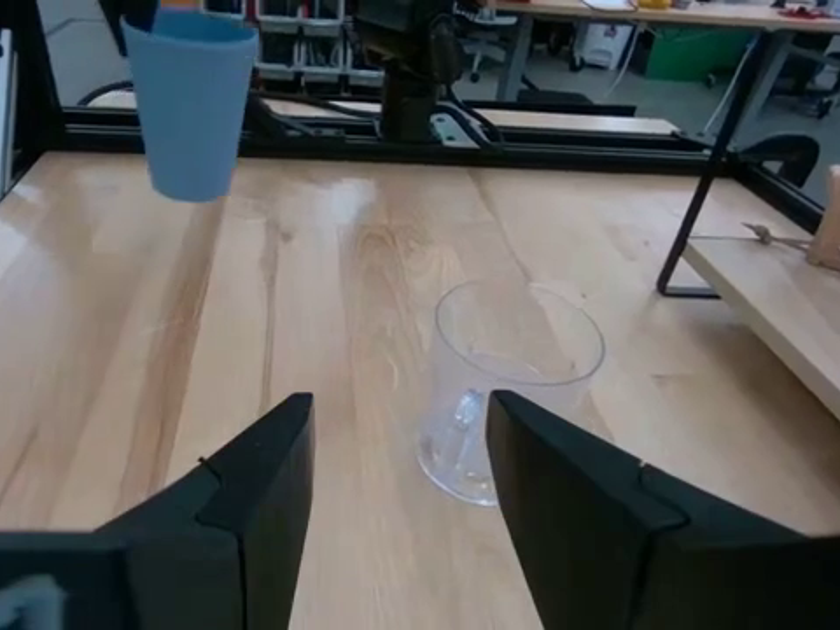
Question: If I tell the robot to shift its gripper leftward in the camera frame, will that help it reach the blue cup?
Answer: yes

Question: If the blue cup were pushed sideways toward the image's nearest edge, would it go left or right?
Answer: left

